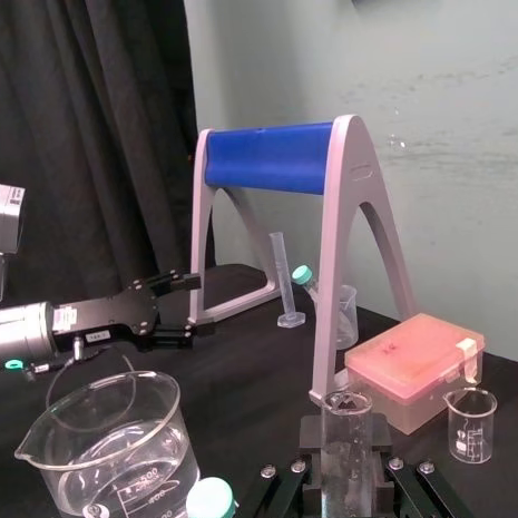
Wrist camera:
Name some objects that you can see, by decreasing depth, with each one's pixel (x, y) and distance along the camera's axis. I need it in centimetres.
- tube with teal cap: [347, 336], 55.0 cm
- small glass beaker: [348, 329], 54.7 cm
- pink lidded plastic box: [407, 370], 39.6 cm
- blue and white stand: [336, 160], 39.4 cm
- small glass beaker: [471, 410], 36.6 cm

